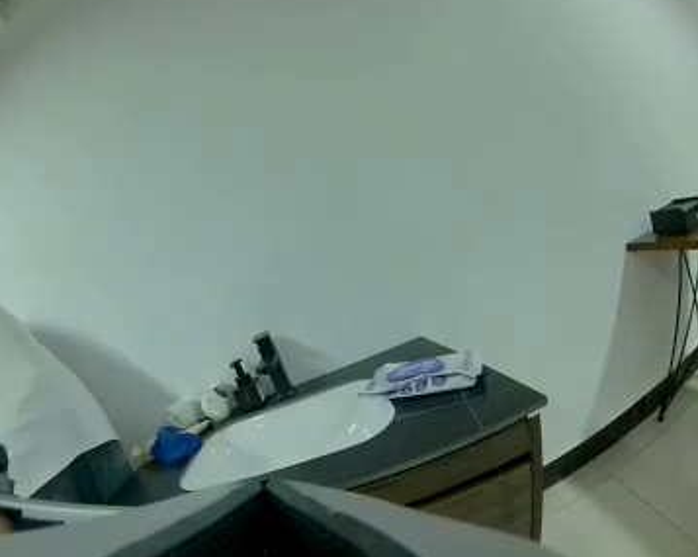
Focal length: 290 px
please estimate depth for the wipes pack at pixel (427, 372)
Use m. Digits only. If something is missing from the image, reply "can't see it".
0.520
Camera-to-spot at (364, 92) range in m? Digits only.
0.875
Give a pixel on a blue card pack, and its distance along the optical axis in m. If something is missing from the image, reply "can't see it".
can't see it
